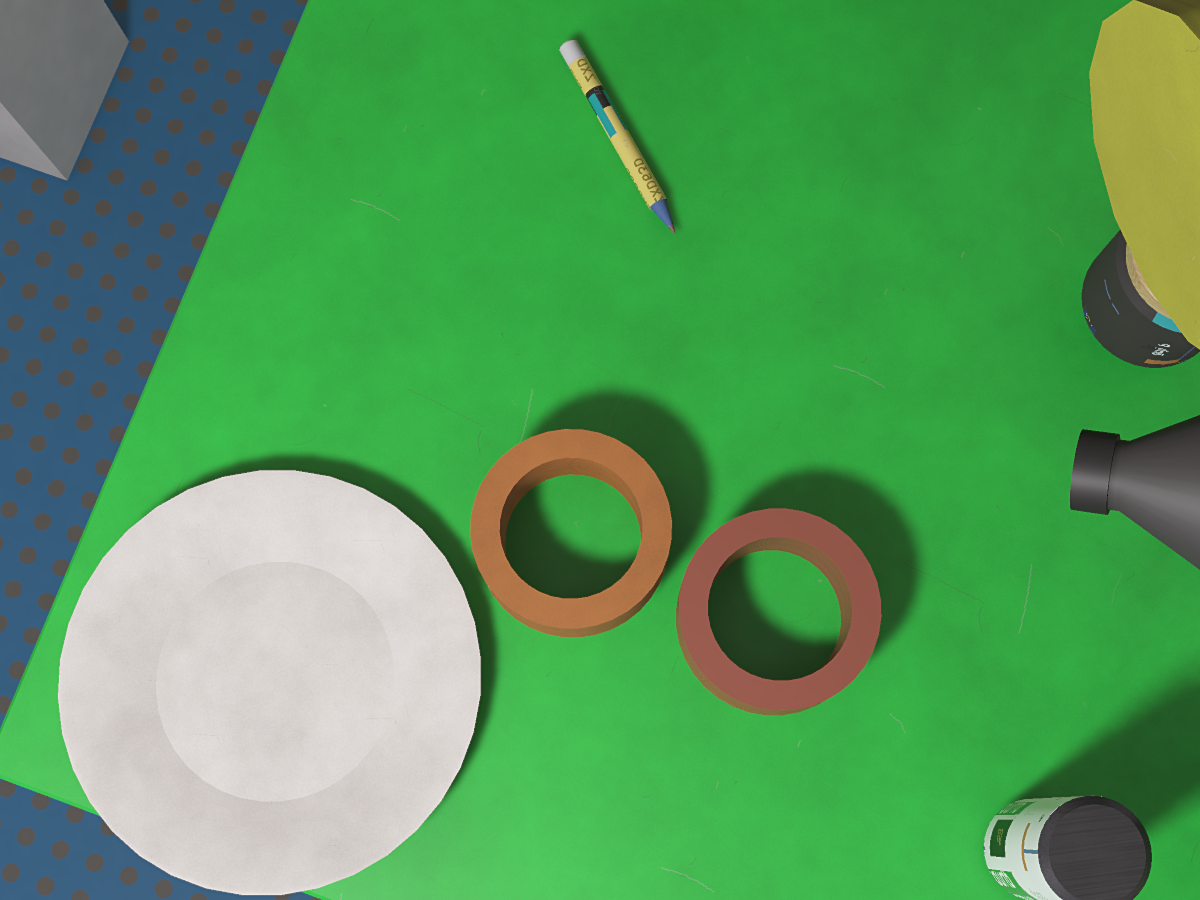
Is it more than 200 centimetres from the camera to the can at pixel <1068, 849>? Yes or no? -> No
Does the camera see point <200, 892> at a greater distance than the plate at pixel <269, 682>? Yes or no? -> Yes
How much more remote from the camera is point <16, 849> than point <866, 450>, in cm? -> 82.2 centimetres
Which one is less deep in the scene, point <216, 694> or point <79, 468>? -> Point <216, 694>
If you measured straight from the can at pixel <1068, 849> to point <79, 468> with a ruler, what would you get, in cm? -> 133.7 centimetres
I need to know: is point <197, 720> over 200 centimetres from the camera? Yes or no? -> No
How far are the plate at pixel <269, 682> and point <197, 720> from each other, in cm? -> 4.4 centimetres
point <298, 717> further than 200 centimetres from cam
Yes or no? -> No
